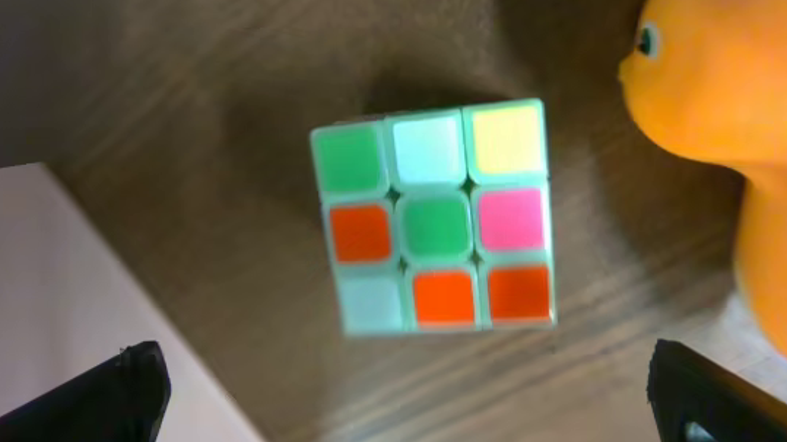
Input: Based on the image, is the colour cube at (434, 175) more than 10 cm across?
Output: no
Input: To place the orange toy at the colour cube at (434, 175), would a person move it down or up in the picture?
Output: down
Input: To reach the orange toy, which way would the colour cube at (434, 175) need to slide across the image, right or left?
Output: right
